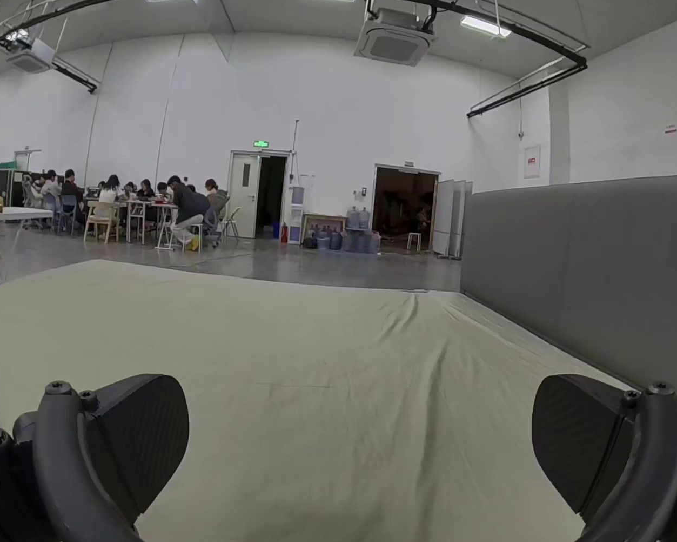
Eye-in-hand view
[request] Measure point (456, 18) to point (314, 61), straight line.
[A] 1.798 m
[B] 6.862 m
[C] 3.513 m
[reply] C
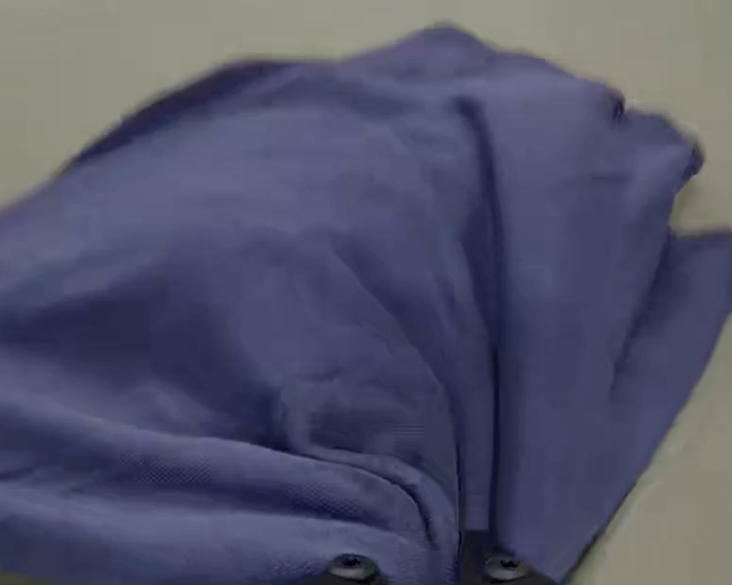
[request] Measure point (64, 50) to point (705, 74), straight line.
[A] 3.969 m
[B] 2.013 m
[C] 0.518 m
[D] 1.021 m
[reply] C
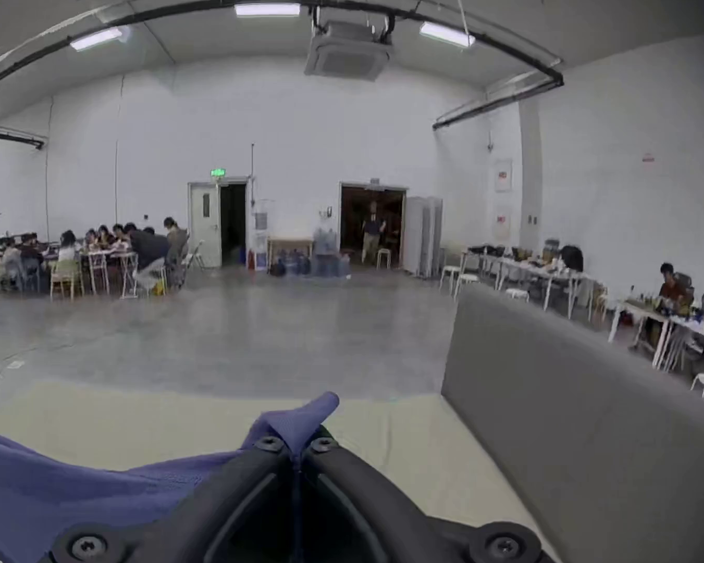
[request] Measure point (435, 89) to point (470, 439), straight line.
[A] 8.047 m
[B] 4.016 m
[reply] A
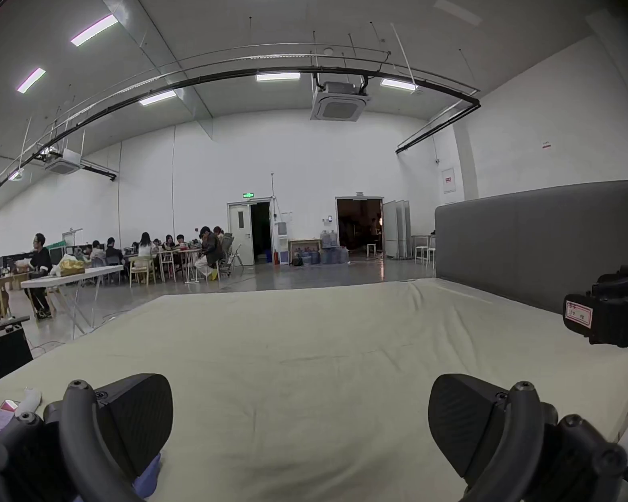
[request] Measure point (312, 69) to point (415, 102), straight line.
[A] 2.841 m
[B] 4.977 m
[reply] B
